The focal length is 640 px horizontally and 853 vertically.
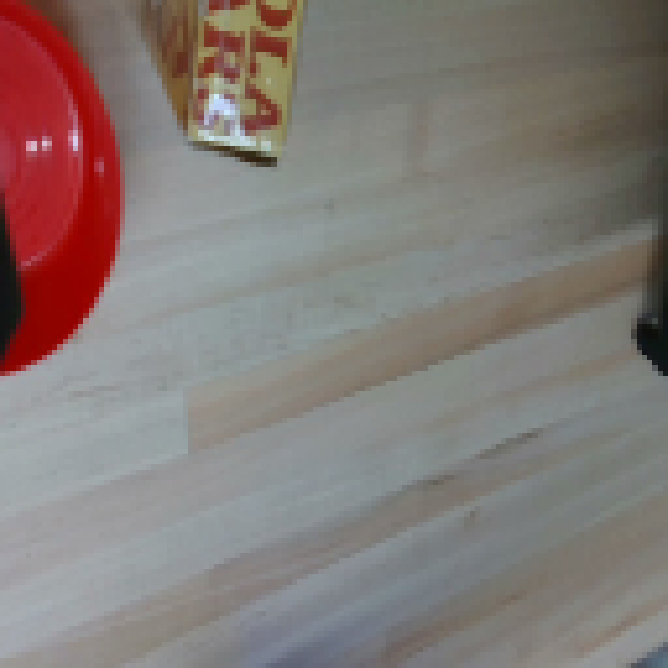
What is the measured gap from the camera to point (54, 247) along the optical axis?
344 millimetres

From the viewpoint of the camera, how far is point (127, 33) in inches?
13.25

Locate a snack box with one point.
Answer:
(237, 65)

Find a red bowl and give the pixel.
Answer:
(39, 211)

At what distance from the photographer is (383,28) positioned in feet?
1.28
